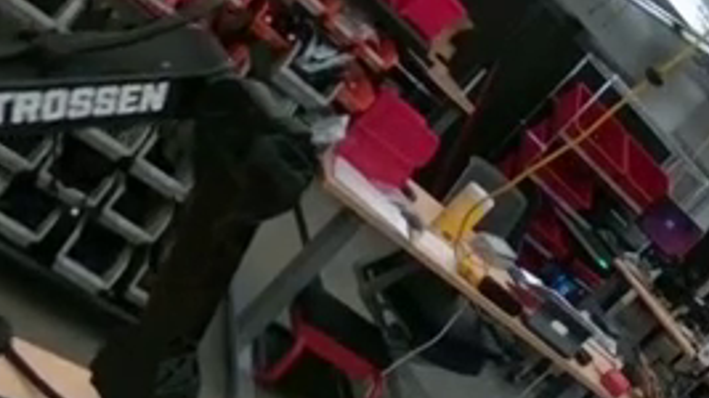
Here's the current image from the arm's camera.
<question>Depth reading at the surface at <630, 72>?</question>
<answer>I'd estimate 5.1 metres.</answer>
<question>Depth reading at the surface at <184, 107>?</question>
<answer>I'd estimate 0.5 metres.</answer>
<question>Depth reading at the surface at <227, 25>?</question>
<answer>I'd estimate 2.2 metres.</answer>
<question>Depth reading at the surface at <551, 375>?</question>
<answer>I'd estimate 3.3 metres.</answer>
